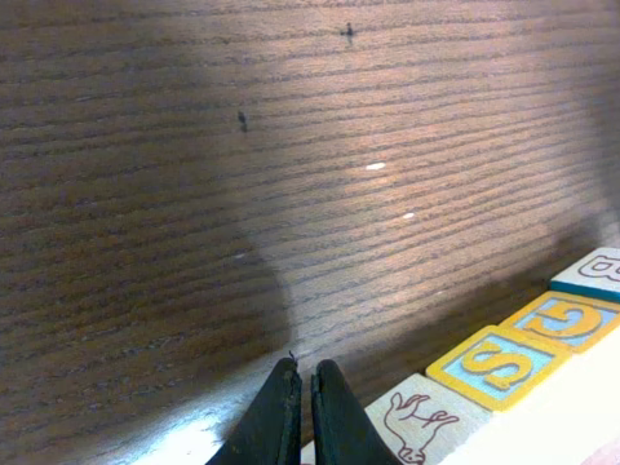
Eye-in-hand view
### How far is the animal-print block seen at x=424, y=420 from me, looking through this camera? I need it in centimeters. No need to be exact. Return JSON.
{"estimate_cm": 11}

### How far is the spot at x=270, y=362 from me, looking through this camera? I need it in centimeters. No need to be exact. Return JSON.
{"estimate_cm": 11}

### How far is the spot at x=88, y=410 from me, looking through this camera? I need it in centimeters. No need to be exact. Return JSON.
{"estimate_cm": 9}

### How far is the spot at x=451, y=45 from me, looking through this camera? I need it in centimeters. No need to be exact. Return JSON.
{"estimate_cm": 12}

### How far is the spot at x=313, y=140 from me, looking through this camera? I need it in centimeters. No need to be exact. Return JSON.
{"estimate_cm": 11}

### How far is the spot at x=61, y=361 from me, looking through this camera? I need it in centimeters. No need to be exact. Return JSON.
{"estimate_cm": 9}

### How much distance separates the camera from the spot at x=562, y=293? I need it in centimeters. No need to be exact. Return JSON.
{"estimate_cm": 14}

